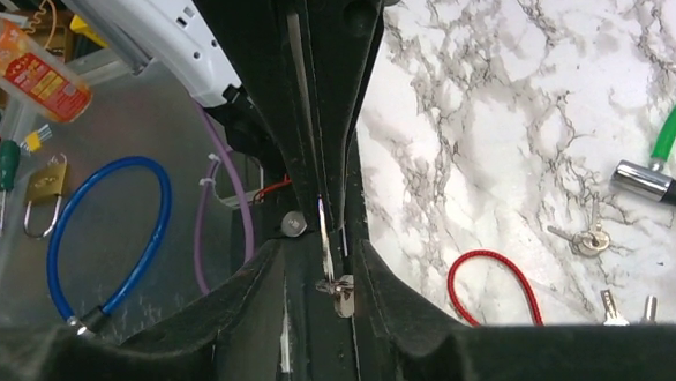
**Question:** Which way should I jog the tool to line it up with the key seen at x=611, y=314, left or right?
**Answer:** right

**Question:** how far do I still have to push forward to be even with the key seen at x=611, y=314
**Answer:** roughly 2.7 inches

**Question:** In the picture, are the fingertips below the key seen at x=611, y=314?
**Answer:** no

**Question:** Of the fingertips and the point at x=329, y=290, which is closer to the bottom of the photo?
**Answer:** the point at x=329, y=290

